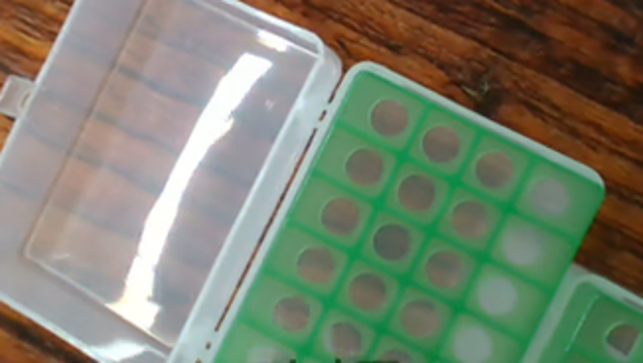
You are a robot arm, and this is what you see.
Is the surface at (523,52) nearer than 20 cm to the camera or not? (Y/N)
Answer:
N
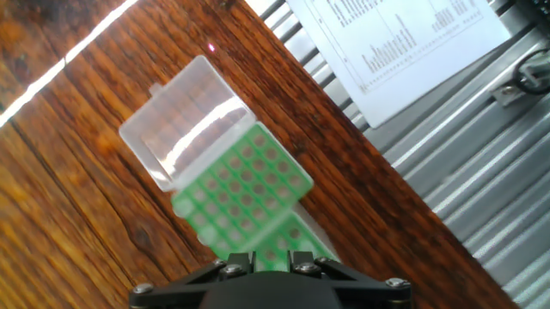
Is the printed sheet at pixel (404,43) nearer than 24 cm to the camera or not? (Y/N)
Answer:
N
